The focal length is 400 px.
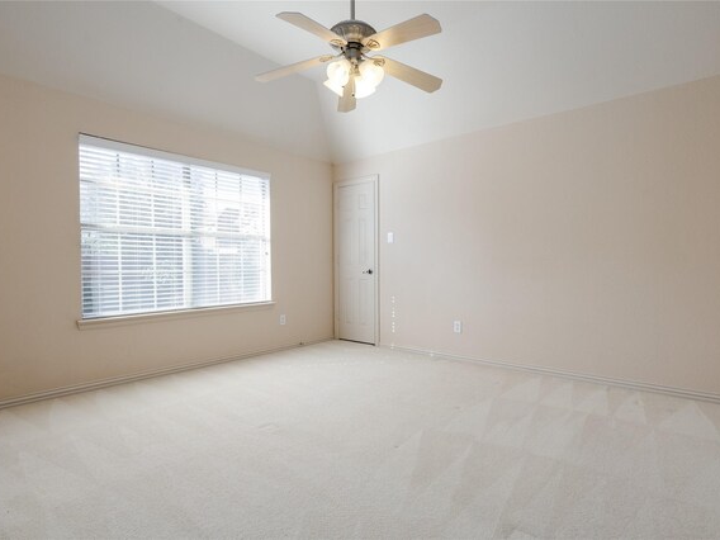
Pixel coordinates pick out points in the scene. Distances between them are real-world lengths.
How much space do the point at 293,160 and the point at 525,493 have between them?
4.30 meters

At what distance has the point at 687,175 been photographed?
3032mm

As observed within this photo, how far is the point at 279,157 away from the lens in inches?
191

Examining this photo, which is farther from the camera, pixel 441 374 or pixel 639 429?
pixel 441 374

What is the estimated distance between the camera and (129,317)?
3.61 metres

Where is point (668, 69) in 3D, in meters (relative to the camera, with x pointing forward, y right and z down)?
(3.00, 2.37, -1.54)

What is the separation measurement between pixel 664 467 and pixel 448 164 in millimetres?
3261

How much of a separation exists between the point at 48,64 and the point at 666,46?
4.60 m

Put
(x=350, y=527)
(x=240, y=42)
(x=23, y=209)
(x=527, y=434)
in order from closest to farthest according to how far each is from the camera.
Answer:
(x=350, y=527), (x=527, y=434), (x=23, y=209), (x=240, y=42)

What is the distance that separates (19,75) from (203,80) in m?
1.32

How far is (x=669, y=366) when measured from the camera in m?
3.13

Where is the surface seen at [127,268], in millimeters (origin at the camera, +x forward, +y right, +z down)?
(3646, -2094, -18)

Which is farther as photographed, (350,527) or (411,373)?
(411,373)

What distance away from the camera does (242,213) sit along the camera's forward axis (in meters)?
4.57

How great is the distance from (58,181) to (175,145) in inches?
41.0

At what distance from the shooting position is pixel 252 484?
6.44 ft

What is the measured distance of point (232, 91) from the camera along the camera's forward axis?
155 inches

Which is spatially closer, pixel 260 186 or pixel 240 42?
pixel 240 42

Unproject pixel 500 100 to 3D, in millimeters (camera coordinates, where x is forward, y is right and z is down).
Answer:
(3747, 1333, -1608)

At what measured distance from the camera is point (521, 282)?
3.89 meters

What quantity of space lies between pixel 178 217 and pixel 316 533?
3.29 metres

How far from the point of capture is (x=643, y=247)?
323 centimetres

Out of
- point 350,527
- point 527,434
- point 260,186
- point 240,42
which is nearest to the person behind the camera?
point 350,527
